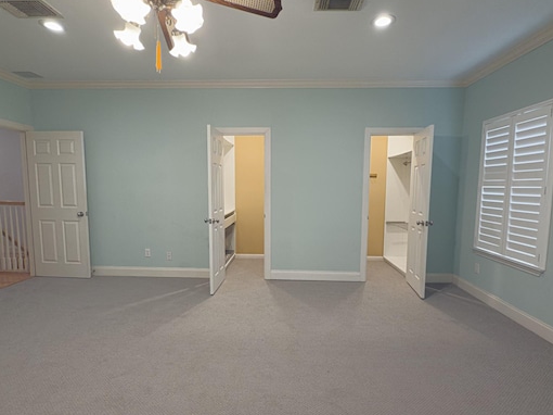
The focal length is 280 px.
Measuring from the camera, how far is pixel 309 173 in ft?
12.5

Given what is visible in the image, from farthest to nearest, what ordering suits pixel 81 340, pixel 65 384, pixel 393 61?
pixel 393 61, pixel 81 340, pixel 65 384

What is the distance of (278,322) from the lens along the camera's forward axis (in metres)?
2.73

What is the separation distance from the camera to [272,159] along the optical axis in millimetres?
3818

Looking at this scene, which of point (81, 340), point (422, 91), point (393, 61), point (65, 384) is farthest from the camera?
point (422, 91)

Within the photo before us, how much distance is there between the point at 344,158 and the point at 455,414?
9.43 ft

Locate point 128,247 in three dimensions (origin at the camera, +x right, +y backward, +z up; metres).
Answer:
(-2.17, -4.05, -0.58)

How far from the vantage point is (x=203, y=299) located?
3.28 meters

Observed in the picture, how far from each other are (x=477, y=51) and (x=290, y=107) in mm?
2103

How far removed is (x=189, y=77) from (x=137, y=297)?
2826 mm

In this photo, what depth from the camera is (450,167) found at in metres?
3.73

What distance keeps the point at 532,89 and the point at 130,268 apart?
17.1 feet

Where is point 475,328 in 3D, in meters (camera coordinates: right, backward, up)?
(1.90, -2.61, -1.15)

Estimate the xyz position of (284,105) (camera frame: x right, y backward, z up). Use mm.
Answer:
(114, -3767, 1372)

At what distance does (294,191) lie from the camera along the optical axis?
385 centimetres

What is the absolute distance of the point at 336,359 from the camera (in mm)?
2153

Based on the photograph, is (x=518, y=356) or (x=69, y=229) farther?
(x=69, y=229)

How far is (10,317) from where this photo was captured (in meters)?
2.78

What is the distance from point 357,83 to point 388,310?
2.83m

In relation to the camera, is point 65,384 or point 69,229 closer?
point 65,384

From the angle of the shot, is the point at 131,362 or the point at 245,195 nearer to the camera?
the point at 131,362

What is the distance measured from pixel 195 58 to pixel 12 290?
3653mm

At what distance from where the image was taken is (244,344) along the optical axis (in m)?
2.34
